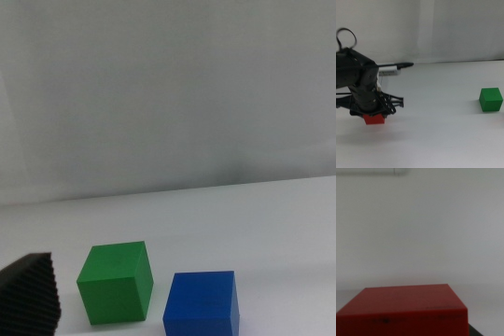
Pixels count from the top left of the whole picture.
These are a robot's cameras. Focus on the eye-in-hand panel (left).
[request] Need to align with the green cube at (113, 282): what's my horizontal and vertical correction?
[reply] left: 94 mm, then down: 144 mm
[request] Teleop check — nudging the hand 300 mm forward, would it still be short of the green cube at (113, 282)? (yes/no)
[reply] no
